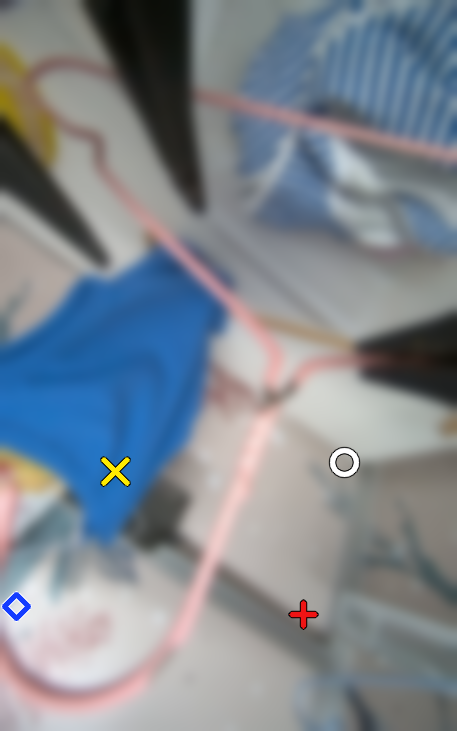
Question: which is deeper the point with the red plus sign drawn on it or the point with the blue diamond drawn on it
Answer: The point with the red plus sign drawn on it.

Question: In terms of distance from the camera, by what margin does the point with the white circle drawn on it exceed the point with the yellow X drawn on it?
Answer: 0.406 m.

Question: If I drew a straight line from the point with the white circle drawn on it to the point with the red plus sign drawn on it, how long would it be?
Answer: 0.364 m.

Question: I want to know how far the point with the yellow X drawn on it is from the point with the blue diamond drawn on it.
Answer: 0.310 m.

